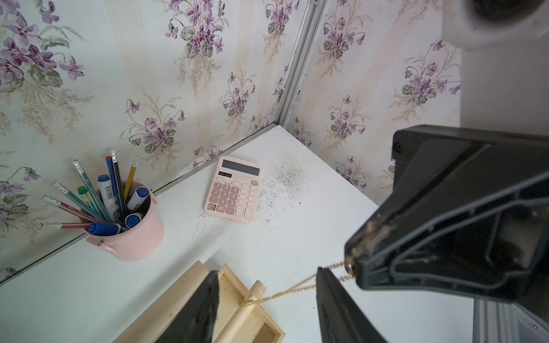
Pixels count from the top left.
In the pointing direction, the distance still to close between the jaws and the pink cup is 16.1cm.
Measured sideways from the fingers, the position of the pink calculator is 9.1cm left.
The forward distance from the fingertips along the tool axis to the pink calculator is 33.2cm.
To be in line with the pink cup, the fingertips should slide 22.5cm left.
